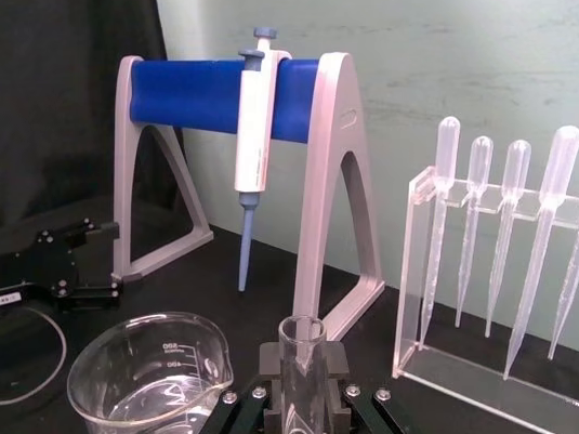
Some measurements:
Does the surface at (407, 84) sit beyond the 140 cm mark from the camera? Write 1 for yes and 0 for no.

0

how far the surface at (407, 84) from the surface at (358, 346)

47.3 cm

What's the camera's distance to the surface at (280, 275)?

Looks like 56.8 cm.

Which of the surface at (368, 241) and the surface at (396, 68) is the camera farther from?

The surface at (396, 68) sits farther back.

How far back from the lens is the surface at (358, 346)?

I'd say 43.5 cm.

Depth reading at the surface at (520, 187)?

Its depth is about 29.3 cm.

Is the gap between the camera and the surface at (511, 125) smaller than 30 cm? Write 1 for yes and 0 for no.

0

